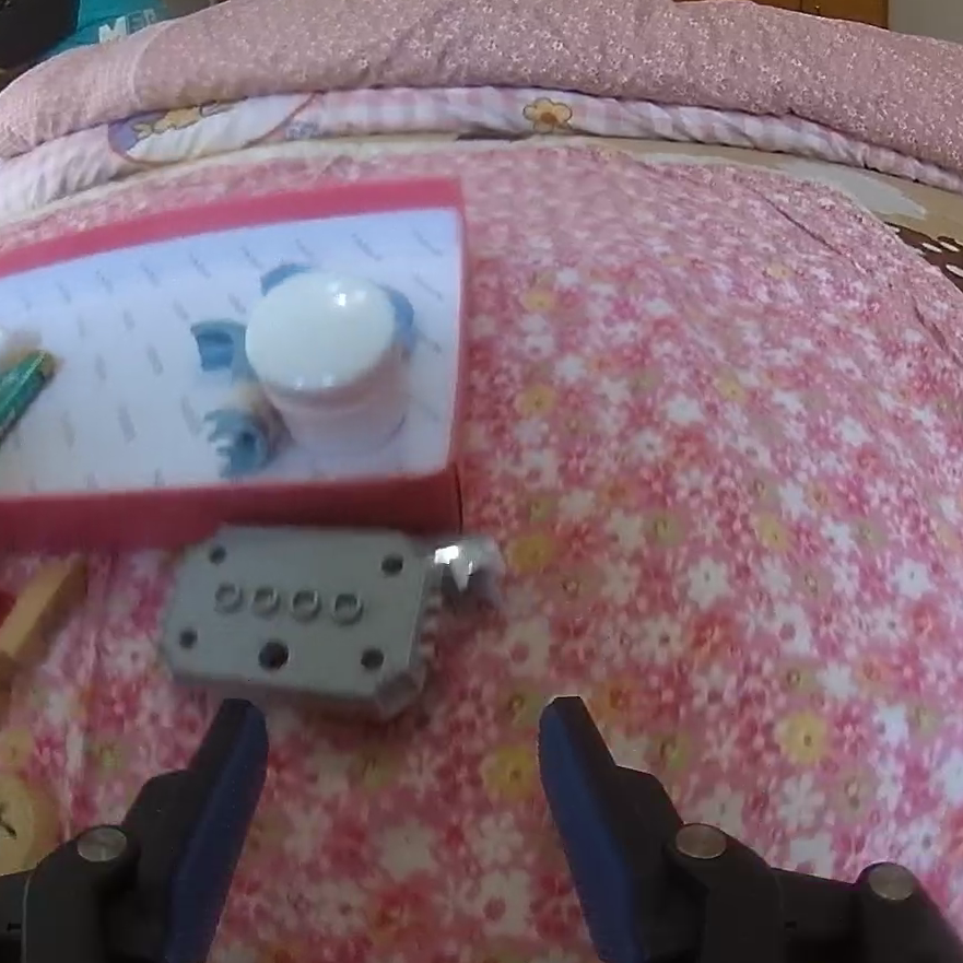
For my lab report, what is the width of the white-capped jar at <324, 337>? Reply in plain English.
A grasp on the white-capped jar at <324, 337> requires a jaw opening of about 38 mm.

